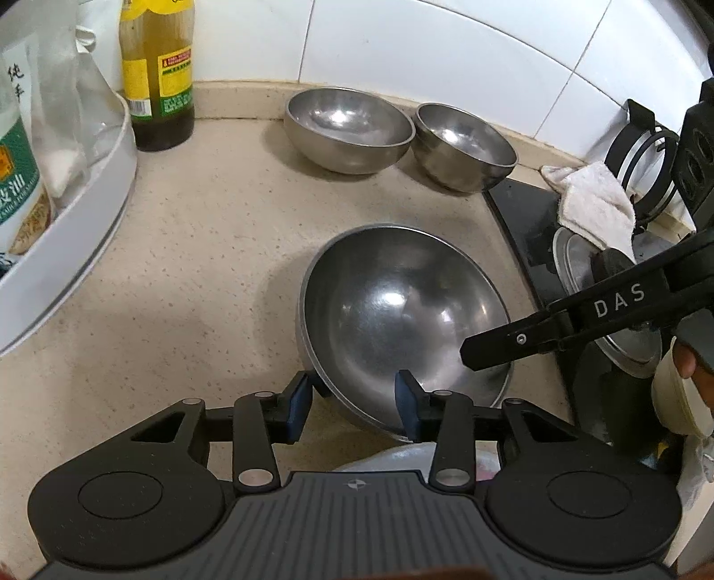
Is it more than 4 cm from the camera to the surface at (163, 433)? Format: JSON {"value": true}
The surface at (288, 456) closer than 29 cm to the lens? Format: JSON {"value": true}
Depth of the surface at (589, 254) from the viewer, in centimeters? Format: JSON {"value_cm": 30.8}
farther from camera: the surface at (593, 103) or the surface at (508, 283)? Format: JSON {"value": "surface at (593, 103)"}
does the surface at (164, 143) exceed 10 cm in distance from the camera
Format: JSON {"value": true}
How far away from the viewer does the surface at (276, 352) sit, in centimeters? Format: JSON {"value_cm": 18.6}
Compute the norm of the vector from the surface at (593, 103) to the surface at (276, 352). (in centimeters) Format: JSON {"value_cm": 51.3}
